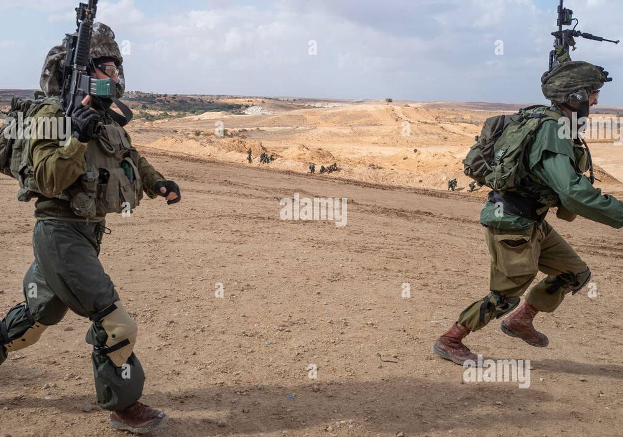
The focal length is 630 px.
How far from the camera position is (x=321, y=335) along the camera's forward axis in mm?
5268

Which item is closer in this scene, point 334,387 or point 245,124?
point 334,387

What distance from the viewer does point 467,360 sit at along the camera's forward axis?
4691 mm

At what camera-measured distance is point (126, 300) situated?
5.84 meters

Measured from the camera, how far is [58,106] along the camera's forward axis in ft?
10.8

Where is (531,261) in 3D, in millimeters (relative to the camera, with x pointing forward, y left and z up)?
(4293, -1505, -292)

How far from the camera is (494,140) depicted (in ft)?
14.2

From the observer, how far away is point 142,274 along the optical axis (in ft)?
21.9

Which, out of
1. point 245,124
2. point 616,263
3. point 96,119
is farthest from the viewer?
point 245,124

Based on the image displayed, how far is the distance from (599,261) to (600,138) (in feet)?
99.2

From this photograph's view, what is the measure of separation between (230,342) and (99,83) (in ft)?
8.03

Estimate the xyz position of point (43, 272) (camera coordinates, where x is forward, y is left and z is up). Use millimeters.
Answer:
(3342, 1428, -287)

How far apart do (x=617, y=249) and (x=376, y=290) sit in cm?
471

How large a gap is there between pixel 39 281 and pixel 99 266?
1.29ft

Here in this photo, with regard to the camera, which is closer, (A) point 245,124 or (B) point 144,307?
(B) point 144,307

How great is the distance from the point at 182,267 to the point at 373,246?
8.99ft

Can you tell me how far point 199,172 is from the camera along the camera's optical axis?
14.4m

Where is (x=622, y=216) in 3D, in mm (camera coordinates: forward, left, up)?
(3753, -1856, 12)

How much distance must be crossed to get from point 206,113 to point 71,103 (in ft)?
172

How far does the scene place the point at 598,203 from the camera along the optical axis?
3756 mm

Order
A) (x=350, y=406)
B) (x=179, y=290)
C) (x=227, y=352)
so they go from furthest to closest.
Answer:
(x=179, y=290), (x=227, y=352), (x=350, y=406)

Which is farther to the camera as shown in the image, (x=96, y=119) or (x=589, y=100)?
(x=589, y=100)

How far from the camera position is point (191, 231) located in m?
8.73
